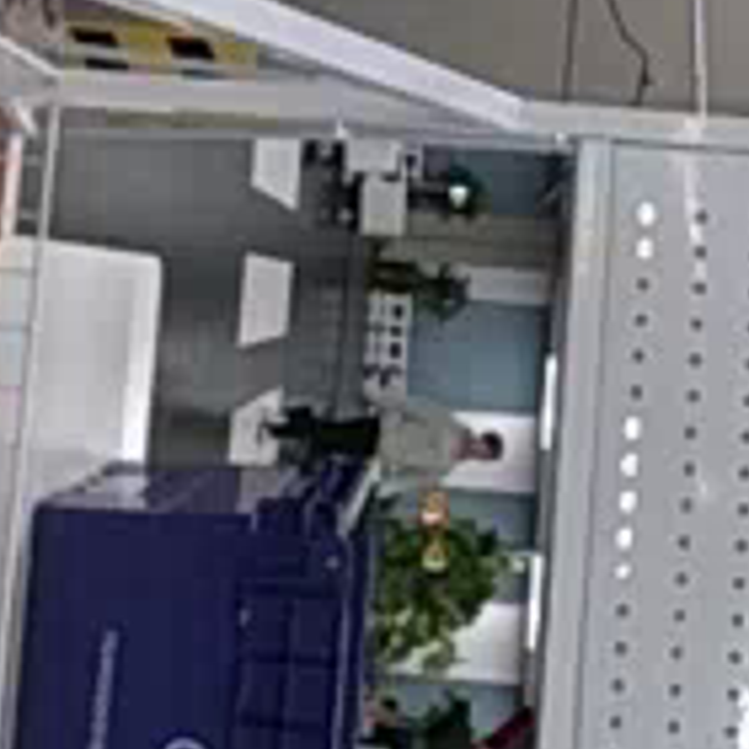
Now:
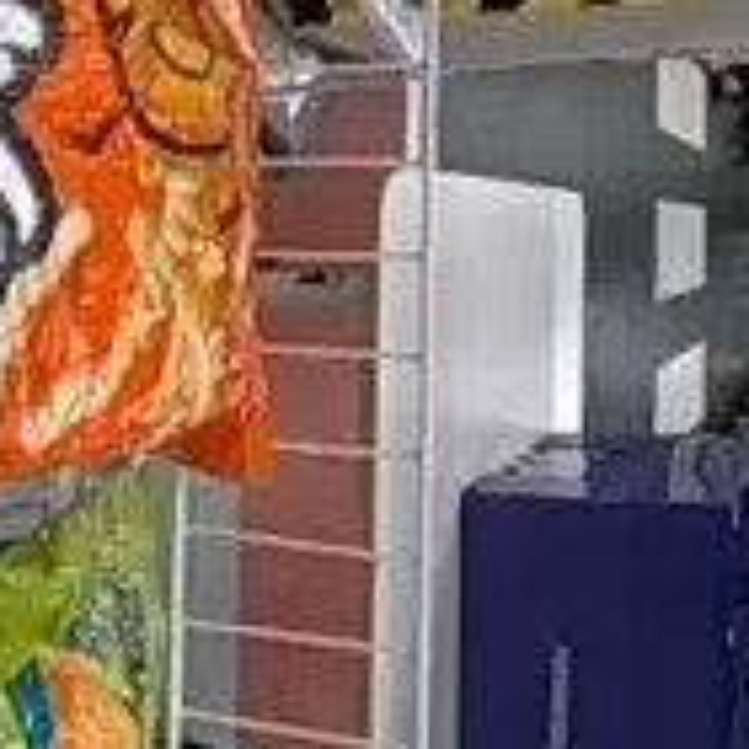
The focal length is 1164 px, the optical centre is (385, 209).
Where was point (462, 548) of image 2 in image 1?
[32, 551]
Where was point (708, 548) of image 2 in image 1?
[228, 548]
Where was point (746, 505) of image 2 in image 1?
[262, 515]
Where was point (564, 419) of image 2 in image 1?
[130, 448]
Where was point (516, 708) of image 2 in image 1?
[68, 686]
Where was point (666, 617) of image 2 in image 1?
[195, 604]
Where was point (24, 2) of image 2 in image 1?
out of view
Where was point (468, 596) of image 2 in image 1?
[35, 593]
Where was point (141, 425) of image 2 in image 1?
out of view
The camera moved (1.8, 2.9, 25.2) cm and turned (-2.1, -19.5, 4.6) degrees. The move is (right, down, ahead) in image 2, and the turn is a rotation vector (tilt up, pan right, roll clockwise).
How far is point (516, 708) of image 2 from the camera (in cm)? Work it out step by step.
In image 1: (68, 686)
Lens distortion: small
With the camera's turn undone = (68, 686) rotated by (2.1, 19.5, -4.6) degrees = (509, 632)
Parallax in y = 632 - 708 = -76 px
Pixels from centre = 632 - 209 = 423 px
Depth = (focal length * move down - pixels from centre * move ahead) / parallax = (1164 * 2.9 - 423 * 25.2) / (-76) = (3375.6 - 10659.6) / (-76) = -7284 / (-76) = 95.8 cm
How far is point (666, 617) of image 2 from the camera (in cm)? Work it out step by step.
In image 1: (195, 604)
Lens distortion: small
With the camera's turn undone = (195, 604) rotated by (2.1, 19.5, -4.6) degrees = (625, 557)
Parallax in y = 557 - 617 = -60 px
Pixels from centre = 557 - 209 = 348 px
Depth = (focal length * move down - pixels from centre * move ahead) / parallax = (1164 * 2.9 - 348 * 25.2) / (-60) = (3375.6 - 8769.6) / (-60) = -5394 / (-60) = 89.9 cm
